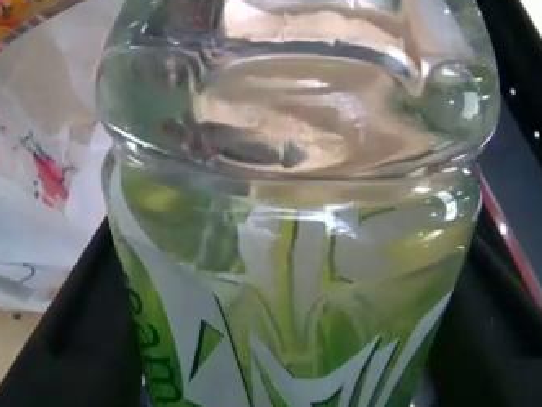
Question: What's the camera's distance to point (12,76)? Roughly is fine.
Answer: 42 cm

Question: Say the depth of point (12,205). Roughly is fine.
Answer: 27 cm

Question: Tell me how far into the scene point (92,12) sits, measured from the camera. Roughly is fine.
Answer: 45 cm

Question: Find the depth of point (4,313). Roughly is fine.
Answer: 28 cm

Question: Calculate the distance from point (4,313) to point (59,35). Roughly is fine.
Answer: 27 cm

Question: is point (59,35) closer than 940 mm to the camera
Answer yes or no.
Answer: yes

